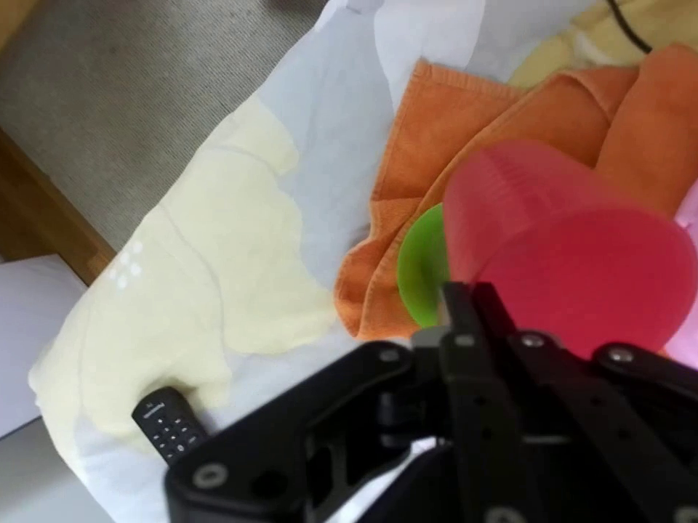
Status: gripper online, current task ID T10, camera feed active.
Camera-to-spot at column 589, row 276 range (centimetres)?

The depth is 17.2 centimetres.

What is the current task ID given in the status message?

Task ID T10

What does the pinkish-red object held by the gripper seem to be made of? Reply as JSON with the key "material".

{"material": "plastic"}

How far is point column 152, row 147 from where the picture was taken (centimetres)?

I'd say 127.4 centimetres.

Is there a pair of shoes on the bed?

No, there are no shoes on the bed.

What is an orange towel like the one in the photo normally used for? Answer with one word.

Drying

